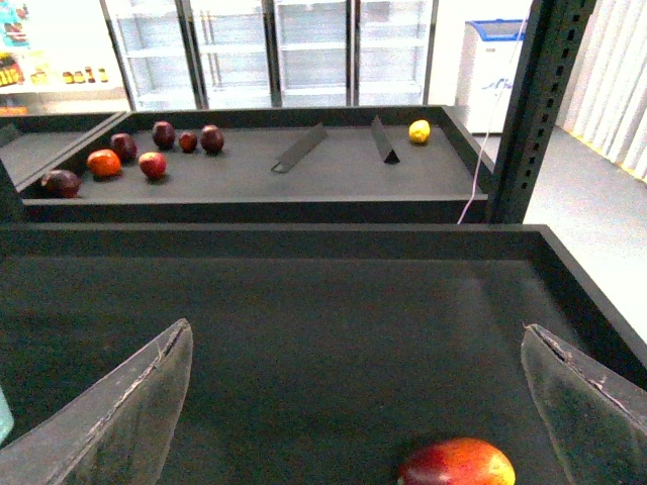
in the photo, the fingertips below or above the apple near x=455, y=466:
above
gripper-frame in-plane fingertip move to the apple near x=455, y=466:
13 cm right; 33 cm down
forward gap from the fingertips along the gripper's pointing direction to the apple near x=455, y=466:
17 cm
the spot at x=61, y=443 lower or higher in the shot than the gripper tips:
lower
